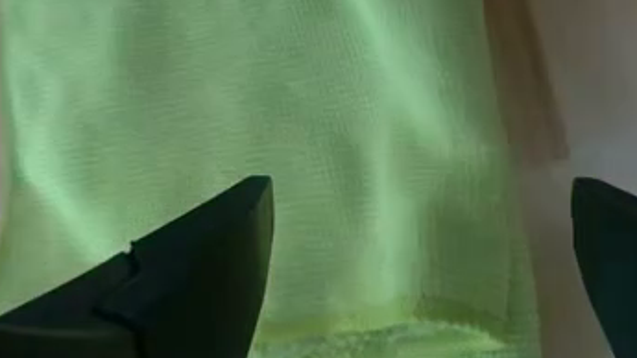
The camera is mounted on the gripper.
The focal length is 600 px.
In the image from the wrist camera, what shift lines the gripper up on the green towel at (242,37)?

1.8 inches to the left, 0.6 inches up.

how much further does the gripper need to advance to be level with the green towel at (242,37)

2.6 inches.

